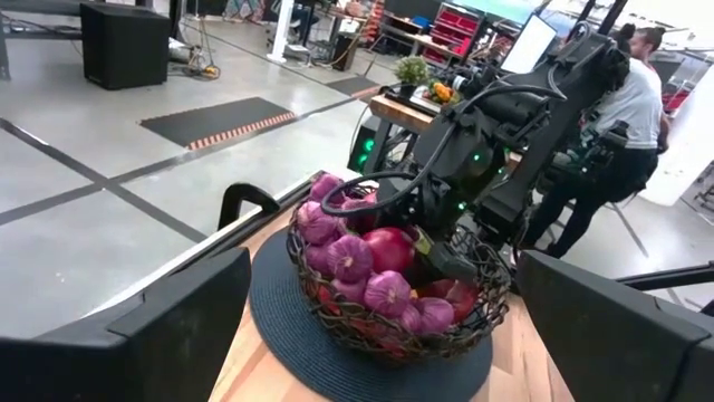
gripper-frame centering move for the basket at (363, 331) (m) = 0.007 to the left, 0.212 down
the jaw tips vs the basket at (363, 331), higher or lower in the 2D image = higher
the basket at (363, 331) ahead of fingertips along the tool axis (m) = 0.230
